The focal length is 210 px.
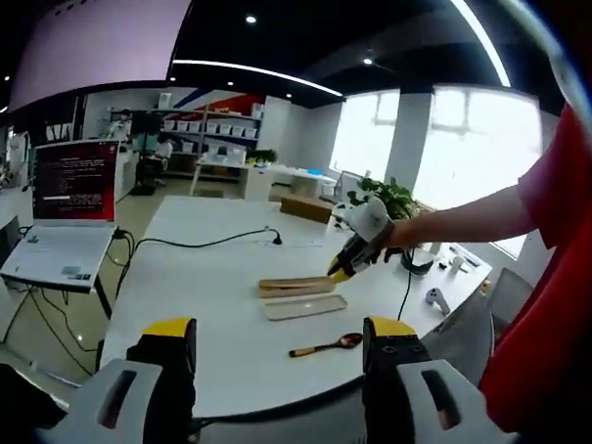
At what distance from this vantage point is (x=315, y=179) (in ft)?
12.483

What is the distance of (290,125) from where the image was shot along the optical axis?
591.3cm

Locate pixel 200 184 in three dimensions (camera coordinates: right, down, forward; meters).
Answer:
(-2.203, -0.879, 4.371)

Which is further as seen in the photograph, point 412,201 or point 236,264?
point 412,201

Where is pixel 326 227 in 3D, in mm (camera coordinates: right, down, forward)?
(171, 30, 1166)

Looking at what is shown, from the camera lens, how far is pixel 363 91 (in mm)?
3732

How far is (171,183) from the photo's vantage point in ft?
14.265

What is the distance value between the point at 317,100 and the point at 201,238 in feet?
19.624

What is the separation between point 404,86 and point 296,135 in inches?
153.76

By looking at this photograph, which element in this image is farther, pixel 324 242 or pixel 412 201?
pixel 412 201

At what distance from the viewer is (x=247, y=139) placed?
5.414 metres

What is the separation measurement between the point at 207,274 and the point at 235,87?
628.2 cm

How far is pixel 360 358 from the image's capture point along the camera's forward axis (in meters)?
0.373

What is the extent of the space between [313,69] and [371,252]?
469.5cm

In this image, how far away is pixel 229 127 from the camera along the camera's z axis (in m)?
5.111

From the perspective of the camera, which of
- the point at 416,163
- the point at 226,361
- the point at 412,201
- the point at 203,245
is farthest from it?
the point at 416,163

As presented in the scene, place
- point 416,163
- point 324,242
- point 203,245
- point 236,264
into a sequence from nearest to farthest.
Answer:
1. point 236,264
2. point 203,245
3. point 324,242
4. point 416,163

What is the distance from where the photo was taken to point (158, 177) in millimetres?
3906

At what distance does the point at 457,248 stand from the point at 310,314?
1.668 metres

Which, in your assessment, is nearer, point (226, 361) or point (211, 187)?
point (226, 361)

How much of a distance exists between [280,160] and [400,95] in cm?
406.5

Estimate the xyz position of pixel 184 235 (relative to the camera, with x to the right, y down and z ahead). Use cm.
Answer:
(-43.0, 5.0, 71.8)

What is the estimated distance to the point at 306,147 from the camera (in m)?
6.103
